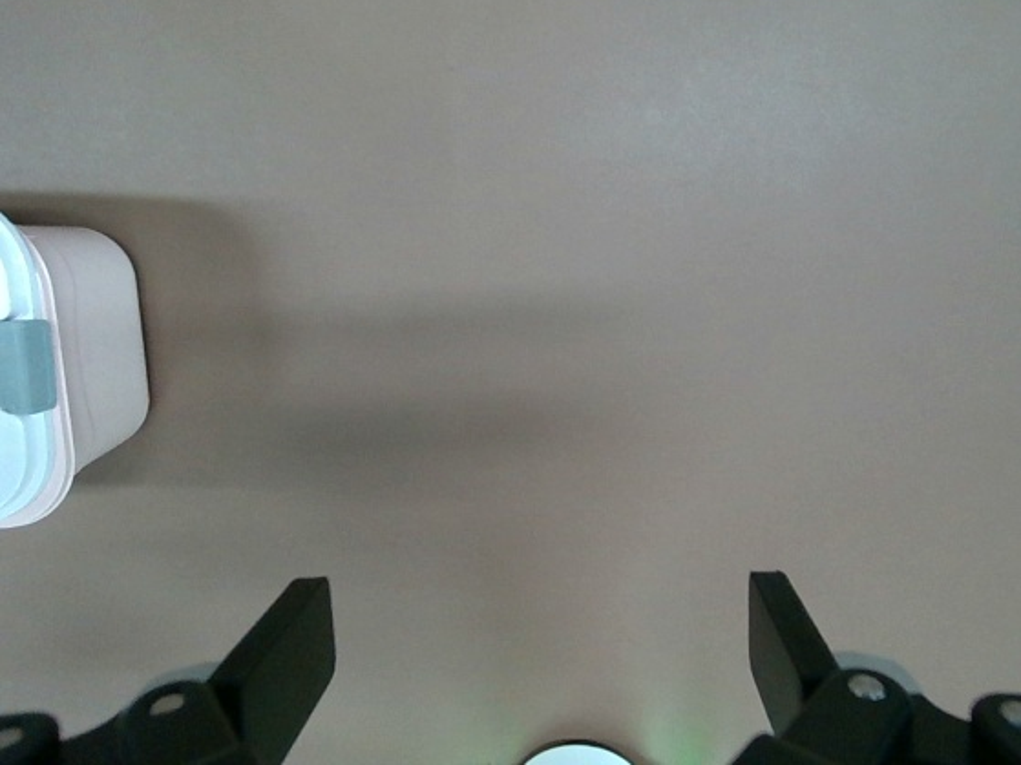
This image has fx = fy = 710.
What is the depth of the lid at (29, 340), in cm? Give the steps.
Actual span ≈ 18.6 cm
Endpoints: (29, 251), (29, 504)
Span in the image = 504 - 251 = 253 px
Distance = focal length * actual span / span in the image = 710 * 18.6 / 253 = 52.2 cm
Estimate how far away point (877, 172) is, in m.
0.580
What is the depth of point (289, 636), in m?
0.127
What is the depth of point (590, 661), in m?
0.682
